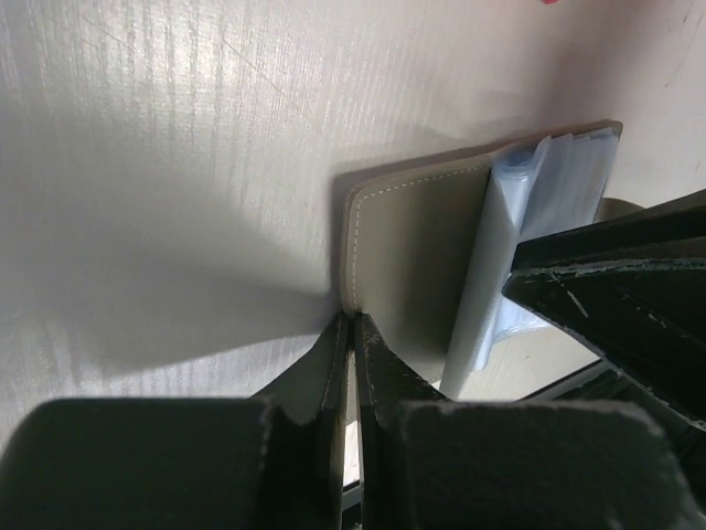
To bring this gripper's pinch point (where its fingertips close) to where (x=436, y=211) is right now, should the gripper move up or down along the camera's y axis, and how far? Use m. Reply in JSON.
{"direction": "up", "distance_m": 0.037}

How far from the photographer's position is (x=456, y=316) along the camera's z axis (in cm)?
18.8

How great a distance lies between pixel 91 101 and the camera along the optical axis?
0.08 m

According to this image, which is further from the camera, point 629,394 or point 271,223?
point 629,394

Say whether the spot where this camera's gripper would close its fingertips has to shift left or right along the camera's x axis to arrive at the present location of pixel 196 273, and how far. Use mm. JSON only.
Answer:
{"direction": "left", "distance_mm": 40}

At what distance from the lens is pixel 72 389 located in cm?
10.3

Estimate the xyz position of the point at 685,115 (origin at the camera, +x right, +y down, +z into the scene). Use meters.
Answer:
(0.188, -0.089, 0.237)

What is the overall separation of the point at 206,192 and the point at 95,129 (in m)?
0.03

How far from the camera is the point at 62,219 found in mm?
85

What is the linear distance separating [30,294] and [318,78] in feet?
0.26

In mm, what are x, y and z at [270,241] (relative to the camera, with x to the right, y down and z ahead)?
(-24, -8, 115)

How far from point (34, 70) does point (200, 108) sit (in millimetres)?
29

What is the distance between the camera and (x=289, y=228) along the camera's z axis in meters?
0.12

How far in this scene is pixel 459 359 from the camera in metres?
0.19

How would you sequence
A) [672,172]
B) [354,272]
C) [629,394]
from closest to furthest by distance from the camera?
[354,272] < [672,172] < [629,394]

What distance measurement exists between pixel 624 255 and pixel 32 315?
17.2 centimetres

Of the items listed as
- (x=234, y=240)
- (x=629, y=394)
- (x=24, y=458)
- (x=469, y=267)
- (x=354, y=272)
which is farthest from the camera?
(x=629, y=394)

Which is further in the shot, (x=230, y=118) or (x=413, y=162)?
(x=413, y=162)

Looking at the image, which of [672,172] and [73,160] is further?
[672,172]

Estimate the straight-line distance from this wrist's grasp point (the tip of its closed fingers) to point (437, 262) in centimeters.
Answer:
3.9

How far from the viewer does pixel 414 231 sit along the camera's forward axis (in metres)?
0.14

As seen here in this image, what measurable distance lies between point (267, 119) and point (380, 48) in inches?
1.33

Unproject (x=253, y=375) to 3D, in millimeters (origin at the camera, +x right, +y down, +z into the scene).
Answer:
(-34, 34, 135)

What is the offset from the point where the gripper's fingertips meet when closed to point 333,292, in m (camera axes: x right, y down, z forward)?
(-0.006, -0.010, -0.011)

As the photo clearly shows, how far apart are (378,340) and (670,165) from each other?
253 mm

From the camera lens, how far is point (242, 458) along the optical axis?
28mm

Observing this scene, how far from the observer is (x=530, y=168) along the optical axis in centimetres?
15.3
